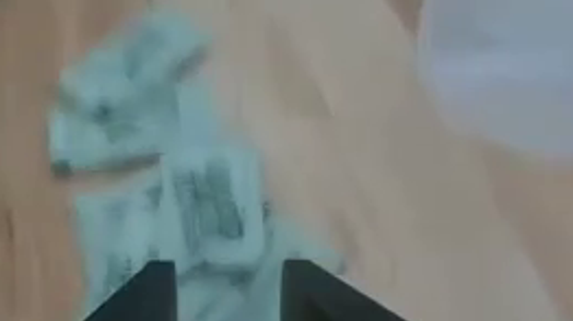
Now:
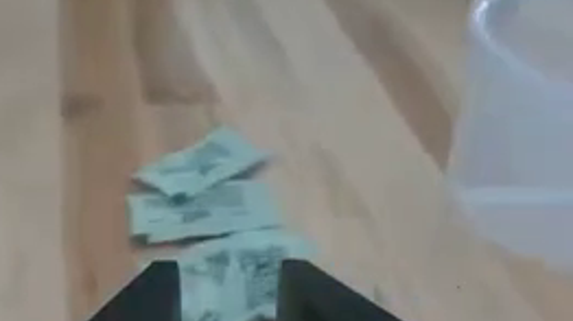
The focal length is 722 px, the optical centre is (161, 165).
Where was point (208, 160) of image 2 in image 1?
[140, 53]
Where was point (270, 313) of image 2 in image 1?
[215, 259]
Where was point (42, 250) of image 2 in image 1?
out of view
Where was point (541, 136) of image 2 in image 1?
[523, 35]
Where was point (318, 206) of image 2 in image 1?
[266, 101]
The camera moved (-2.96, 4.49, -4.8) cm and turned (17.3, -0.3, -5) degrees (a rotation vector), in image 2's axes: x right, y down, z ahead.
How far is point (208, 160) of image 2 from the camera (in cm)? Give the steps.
Match in image 1: (140, 53)
Lens distortion: small
With the camera's turn undone = (140, 53) rotated by (-17.3, 0.3, 5) degrees = (144, 271)
Shift in y = 271 - 160 = 111 px
Pixels from centre = 271 - 165 = 106 px
Depth = (focal length * move down - pixels from centre * move ahead) / shift = (722 * 4.49 - 106 * (-4.8)) / 111 = (3241.78 - (-508.8)) / 111 = 3750.58 / 111 = 33.8 cm
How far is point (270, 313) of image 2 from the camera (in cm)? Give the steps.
Match in image 1: (215, 259)
Lens distortion: small
With the camera's turn undone = (215, 259) rotated by (-17.3, 0.3, 5) degrees = (205, 502)
Shift in y = 502 - 313 = 189 px
Pixels from centre = 502 - 165 = 337 px
Depth = (focal length * move down - pixels from centre * move ahead) / shift = (722 * 4.49 - 337 * (-4.8)) / 189 = (3241.78 - (-1617.6)) / 189 = 4859.38 / 189 = 25.7 cm
